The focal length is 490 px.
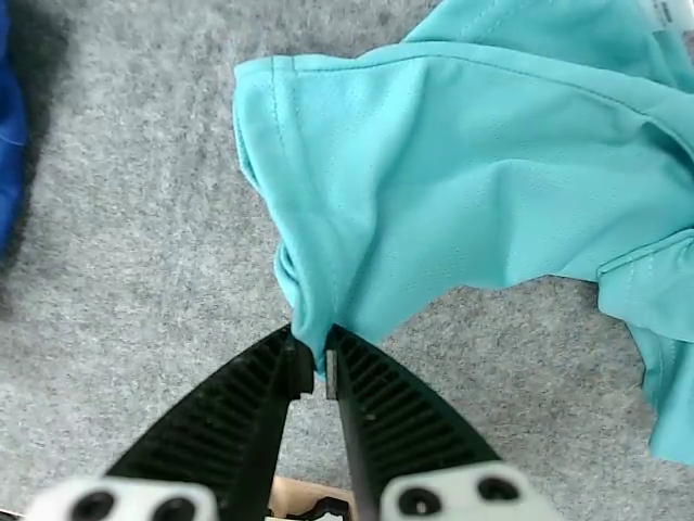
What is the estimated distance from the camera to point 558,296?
211 millimetres

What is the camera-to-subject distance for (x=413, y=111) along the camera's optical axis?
149 mm

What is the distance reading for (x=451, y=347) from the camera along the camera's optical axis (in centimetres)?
22.5

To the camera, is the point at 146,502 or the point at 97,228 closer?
the point at 146,502

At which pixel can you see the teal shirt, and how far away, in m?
(466, 186), 0.159 m

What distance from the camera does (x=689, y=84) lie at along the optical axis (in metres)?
0.149

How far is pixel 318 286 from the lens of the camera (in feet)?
0.479

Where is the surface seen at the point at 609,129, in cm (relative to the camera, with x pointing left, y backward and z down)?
(-8.5, -15.2, -3.8)

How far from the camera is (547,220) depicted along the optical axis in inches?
6.39

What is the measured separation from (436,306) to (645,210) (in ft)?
0.282

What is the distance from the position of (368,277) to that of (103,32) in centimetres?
11.7

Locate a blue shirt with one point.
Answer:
(10, 119)

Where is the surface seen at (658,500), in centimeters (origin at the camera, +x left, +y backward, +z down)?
(-18.7, -28.1, 14.1)

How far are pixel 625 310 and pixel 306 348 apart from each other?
0.410 feet

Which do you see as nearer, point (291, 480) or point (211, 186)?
point (211, 186)

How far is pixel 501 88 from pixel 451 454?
0.111 meters

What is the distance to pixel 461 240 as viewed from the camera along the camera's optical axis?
16.3 cm

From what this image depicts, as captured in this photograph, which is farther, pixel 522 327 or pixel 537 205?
pixel 522 327

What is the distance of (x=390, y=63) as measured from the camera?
0.147m
